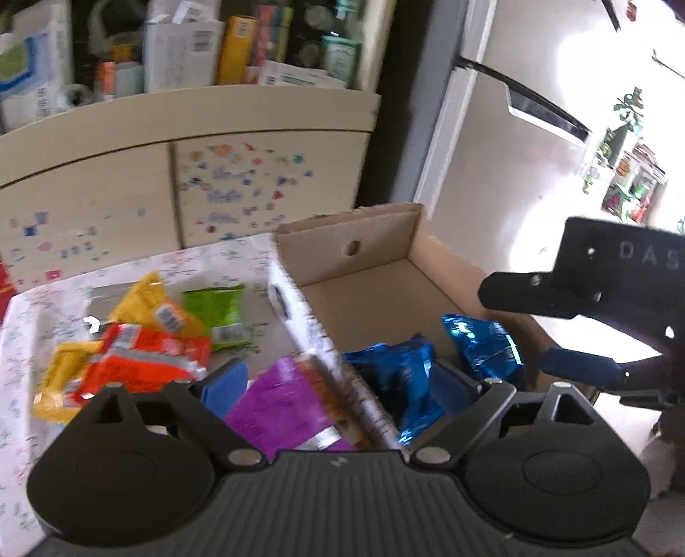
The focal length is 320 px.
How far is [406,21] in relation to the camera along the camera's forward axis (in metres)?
0.354

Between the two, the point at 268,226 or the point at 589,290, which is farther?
the point at 268,226

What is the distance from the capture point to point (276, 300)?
0.308m

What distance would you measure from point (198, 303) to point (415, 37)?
1.534 feet

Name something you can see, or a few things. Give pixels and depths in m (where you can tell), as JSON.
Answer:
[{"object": "open cardboard box", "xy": [364, 266], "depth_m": 0.364}, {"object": "purple packet", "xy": [278, 407], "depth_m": 0.165}, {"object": "stickered cabinet", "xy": [257, 180], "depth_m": 0.370}, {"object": "flowered tablecloth", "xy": [26, 351]}, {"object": "fridge", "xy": [492, 180], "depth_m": 0.444}]

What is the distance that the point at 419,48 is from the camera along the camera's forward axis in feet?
1.186

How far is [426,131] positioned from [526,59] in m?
0.199

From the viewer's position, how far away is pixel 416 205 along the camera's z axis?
1.161ft

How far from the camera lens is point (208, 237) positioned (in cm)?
38.6

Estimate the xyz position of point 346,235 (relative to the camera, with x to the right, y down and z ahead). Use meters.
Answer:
(0.008, -0.052, 0.321)

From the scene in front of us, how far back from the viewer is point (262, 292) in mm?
335

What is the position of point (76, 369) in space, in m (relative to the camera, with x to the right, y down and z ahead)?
(-0.216, 0.068, 0.190)

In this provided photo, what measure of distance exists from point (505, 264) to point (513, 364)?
1.814 ft

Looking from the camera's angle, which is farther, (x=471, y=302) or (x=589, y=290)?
(x=471, y=302)

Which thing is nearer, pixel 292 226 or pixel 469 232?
pixel 292 226

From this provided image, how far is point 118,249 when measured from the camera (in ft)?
1.052

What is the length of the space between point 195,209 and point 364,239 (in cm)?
20.6

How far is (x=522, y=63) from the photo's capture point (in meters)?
0.303
